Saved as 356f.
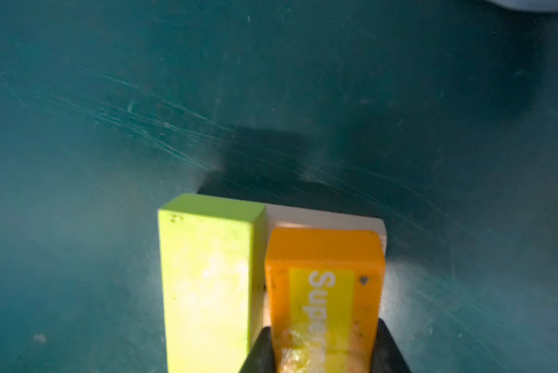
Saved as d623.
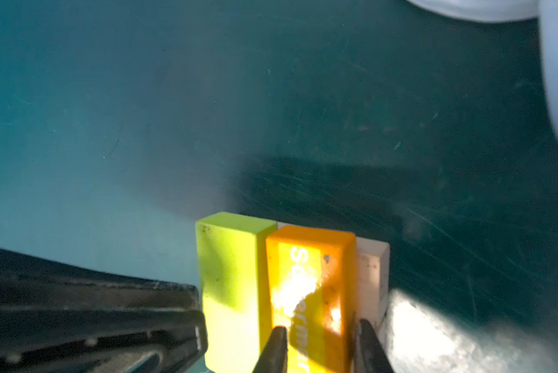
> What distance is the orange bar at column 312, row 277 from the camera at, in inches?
3.6 inches
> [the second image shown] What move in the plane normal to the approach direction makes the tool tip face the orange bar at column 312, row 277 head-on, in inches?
Right: 0.0 inches, up: 0.8 inches
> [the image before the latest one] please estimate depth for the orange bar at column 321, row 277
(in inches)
2.8 inches
